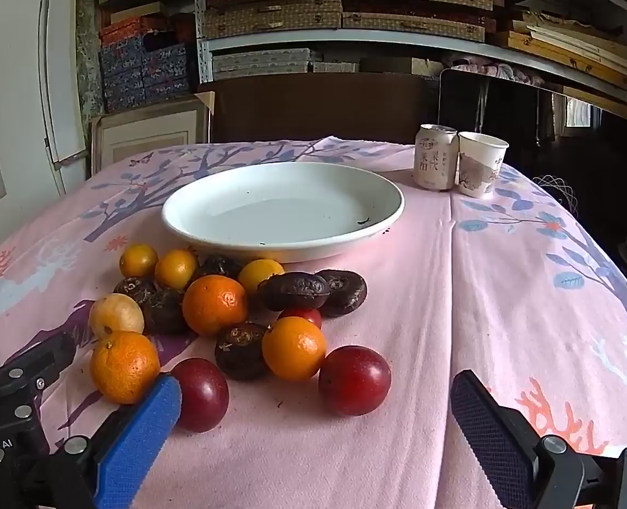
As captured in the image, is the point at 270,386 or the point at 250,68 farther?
the point at 250,68

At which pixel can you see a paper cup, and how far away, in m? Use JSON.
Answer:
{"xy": [481, 163], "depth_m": 0.401}

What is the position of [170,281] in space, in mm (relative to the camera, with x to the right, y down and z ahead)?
(-115, 21, 251)

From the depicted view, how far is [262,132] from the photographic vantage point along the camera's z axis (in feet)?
4.054

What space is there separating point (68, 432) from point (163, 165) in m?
0.556

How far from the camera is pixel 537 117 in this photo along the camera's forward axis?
933 millimetres

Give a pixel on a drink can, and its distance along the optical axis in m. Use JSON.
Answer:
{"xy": [435, 157], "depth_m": 0.432}

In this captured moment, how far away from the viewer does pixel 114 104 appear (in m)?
1.334

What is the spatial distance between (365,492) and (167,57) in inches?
63.86

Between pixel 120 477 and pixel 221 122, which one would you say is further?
pixel 221 122

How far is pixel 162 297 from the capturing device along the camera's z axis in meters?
0.228

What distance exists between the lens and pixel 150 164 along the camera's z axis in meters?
0.622

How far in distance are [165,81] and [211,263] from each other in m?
1.415

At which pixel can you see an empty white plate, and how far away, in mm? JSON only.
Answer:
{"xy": [283, 209], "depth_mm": 389}

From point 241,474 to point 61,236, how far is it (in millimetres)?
414

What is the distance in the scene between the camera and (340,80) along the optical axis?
1.111 metres

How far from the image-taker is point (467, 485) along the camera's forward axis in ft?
0.406

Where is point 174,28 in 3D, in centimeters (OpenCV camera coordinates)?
(-71.5, -119.6, 134.7)

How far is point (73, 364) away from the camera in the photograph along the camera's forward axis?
19.6 centimetres

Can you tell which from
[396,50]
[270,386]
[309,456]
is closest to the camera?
[309,456]
